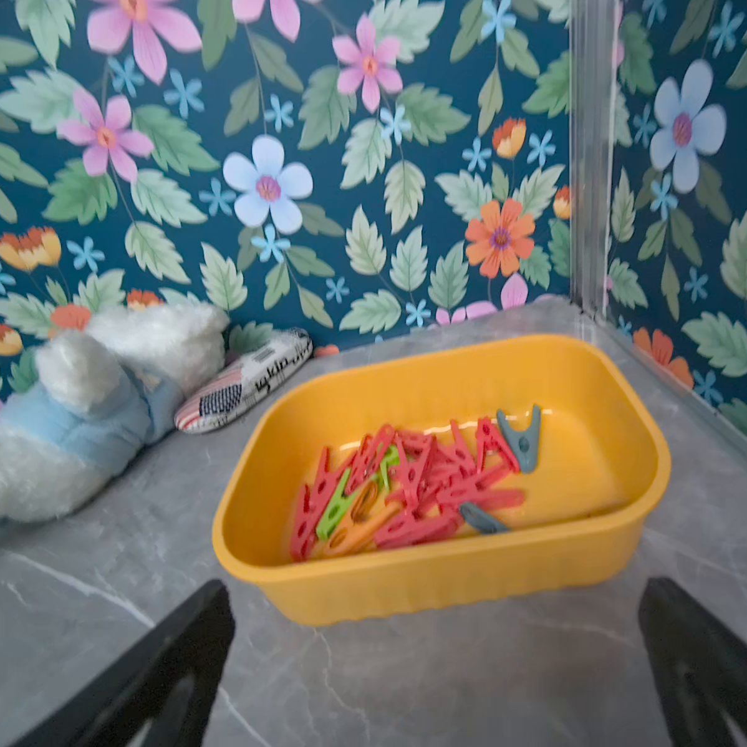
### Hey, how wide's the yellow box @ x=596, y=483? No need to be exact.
17 centimeters.

